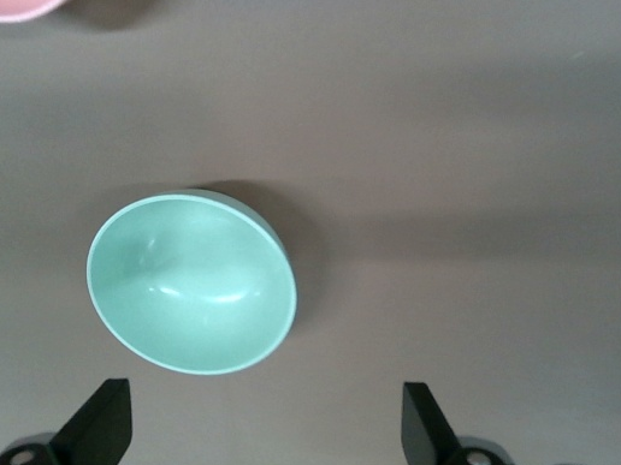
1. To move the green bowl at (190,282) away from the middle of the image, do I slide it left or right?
Left
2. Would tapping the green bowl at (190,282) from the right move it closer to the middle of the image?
No
